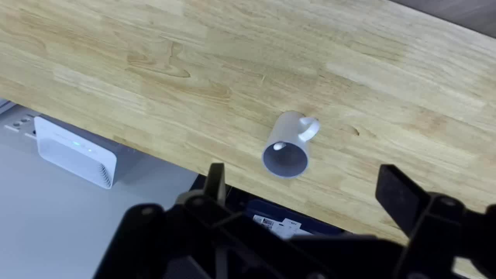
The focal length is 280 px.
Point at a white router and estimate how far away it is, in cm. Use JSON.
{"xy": [75, 151], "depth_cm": 115.2}
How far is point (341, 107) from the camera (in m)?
0.562
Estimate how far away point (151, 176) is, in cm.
141.0
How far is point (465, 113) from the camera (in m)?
0.515
